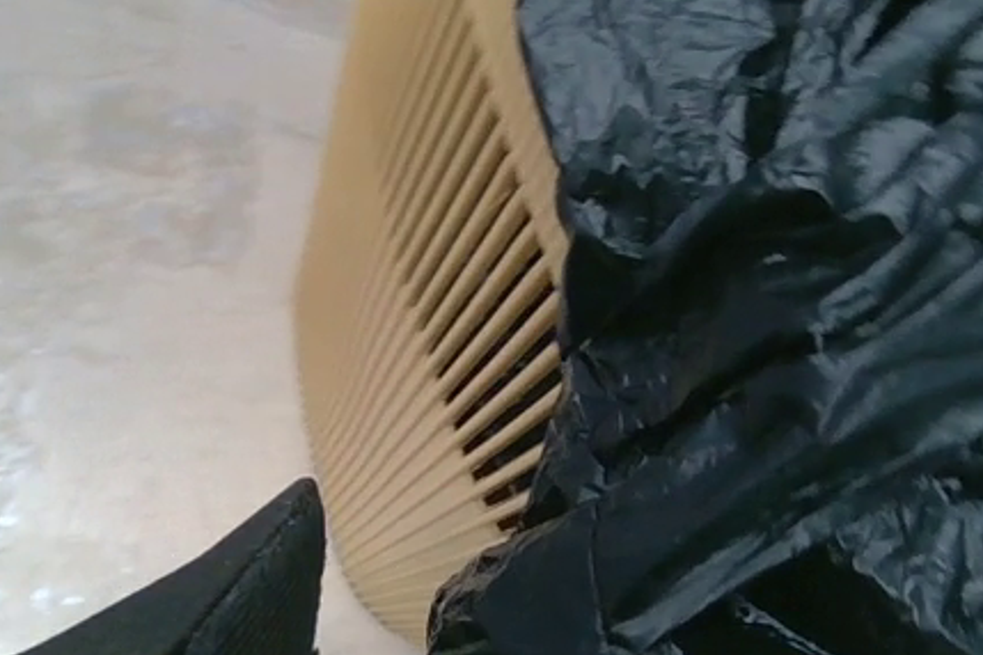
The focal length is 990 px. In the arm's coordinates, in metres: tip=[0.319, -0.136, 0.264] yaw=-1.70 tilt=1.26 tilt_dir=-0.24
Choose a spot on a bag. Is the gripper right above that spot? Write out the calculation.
Bag: pixel (892, 227)
Spot straight below the gripper: (263, 637)
Gap right in the picture ≈ 0.044 m
Gap up in the picture ≈ 0.026 m
Picture right, in the arm's axes = (cos(yaw), sin(yaw)) = (cos(-1.70), sin(-1.70)) = (-0.129, -0.992)
Picture up, in the arm's axes = (-sin(yaw), cos(yaw)) = (0.992, -0.129)
Move = gap right * picture right + gap up * picture up = 0.044 * (-0.129, -0.992) + 0.026 * (0.992, -0.129) = (0.020, -0.047) m
New position = tip + move = (0.319, -0.136) + (0.020, -0.047) = (0.339, -0.183) m
Length of the move = sqrt(0.020^2 + (-0.047)^2) = 0.051 m
Lined up (within 0.02 m)? 0.051 >= 0.02, so no
